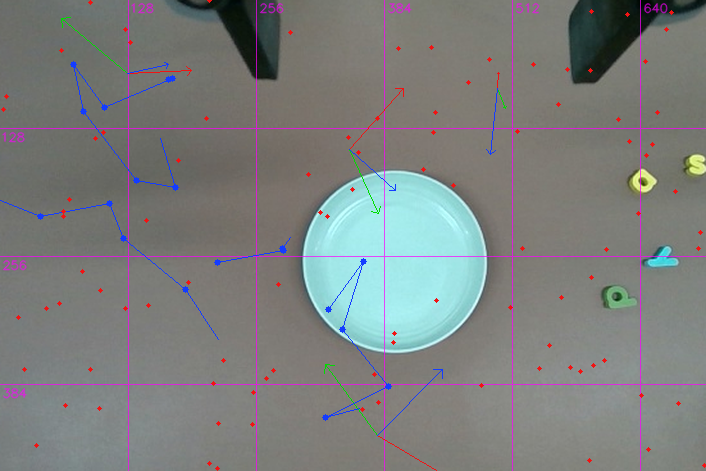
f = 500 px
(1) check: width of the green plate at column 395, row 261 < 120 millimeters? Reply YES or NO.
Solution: NO
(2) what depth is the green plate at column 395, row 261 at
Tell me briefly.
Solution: It's 555 millimeters away.
